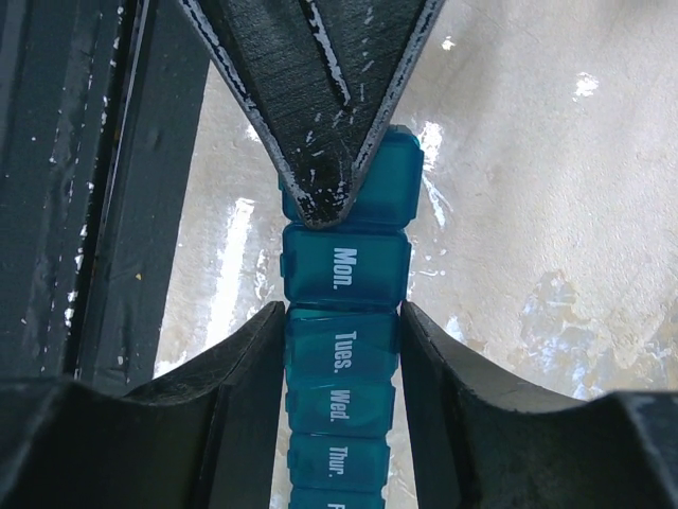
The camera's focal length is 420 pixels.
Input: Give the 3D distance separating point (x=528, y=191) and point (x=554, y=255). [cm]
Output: ~3.4 centimetres.
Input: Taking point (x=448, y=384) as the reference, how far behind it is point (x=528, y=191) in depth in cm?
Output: ~12.0 centimetres.
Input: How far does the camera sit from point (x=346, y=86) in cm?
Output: ~9.7 centimetres.
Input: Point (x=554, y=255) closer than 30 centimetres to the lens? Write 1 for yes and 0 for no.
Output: 1
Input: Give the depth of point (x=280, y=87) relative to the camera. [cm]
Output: ~9.7 centimetres.
